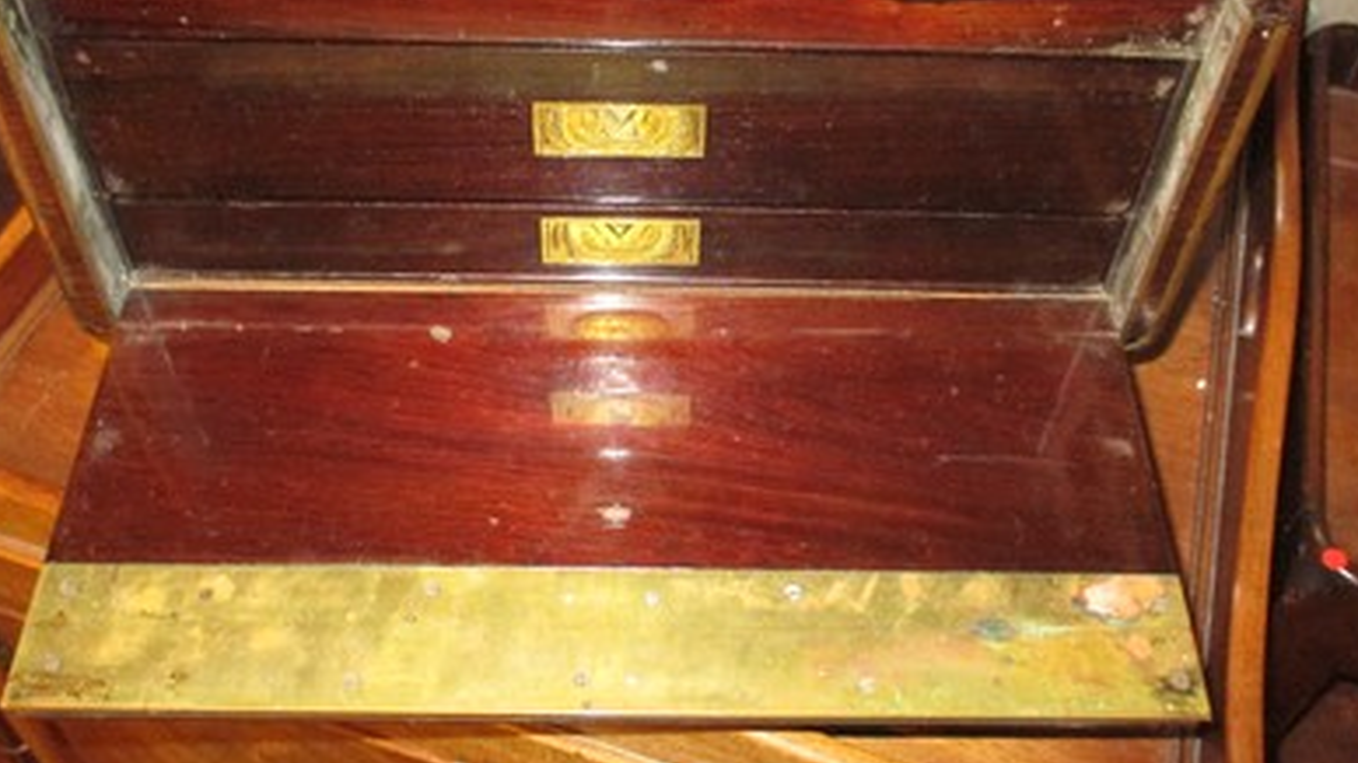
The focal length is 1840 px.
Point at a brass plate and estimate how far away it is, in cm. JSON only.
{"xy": [603, 649], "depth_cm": 46.6}
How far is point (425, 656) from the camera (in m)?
0.464
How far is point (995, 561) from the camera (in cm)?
49.0
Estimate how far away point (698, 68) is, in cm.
49.6
